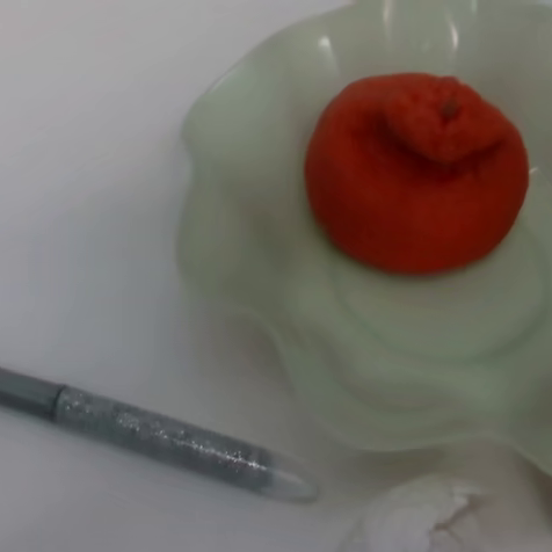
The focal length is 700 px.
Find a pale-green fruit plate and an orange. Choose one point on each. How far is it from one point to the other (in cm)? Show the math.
Pale-green fruit plate: at (255, 232), depth ≈ 28.2 cm
Orange: at (414, 173), depth ≈ 26.0 cm
Gap across the image ≈ 6.2 cm
Depth gap = 28.2 − 26.0 = 2.2 cm
Total distance = √(gap across the image² + depth gap²) = √(6.2² + 2.2²) = 6.6 cm
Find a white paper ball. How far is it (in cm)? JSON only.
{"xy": [419, 524], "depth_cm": 23.8}
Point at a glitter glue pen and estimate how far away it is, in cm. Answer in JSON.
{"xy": [140, 429], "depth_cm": 24.6}
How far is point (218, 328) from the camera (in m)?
0.281
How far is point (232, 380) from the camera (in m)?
0.268
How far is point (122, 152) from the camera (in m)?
0.336
